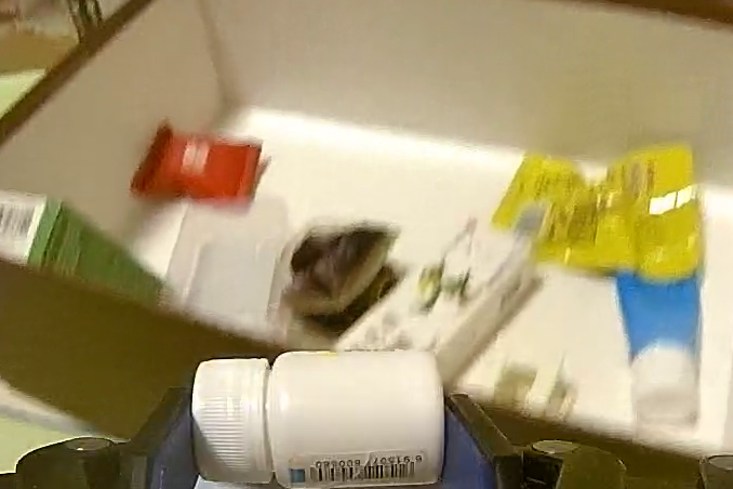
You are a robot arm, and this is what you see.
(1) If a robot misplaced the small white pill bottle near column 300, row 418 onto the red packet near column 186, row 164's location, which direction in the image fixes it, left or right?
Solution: Right.
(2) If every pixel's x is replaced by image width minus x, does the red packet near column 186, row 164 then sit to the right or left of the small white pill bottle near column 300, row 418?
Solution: Right.
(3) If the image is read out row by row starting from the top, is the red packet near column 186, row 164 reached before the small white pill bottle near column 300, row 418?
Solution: Yes.
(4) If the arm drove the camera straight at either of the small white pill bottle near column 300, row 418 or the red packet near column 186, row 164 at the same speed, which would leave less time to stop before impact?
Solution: The small white pill bottle.
